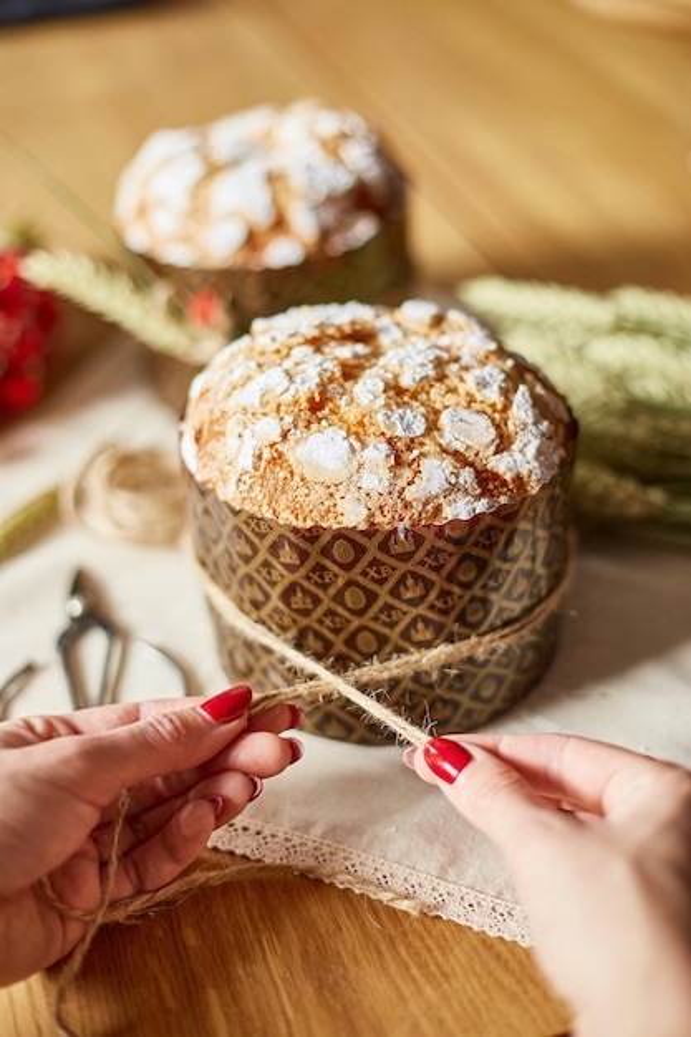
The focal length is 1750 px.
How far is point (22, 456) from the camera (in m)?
0.681
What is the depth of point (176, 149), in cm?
68.1
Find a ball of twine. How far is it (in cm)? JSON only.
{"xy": [130, 496], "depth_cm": 63.4}
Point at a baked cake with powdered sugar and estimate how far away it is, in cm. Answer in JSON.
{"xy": [380, 506], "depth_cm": 49.1}
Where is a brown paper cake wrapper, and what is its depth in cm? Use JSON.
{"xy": [391, 602], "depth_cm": 50.2}
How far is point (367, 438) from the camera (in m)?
0.501
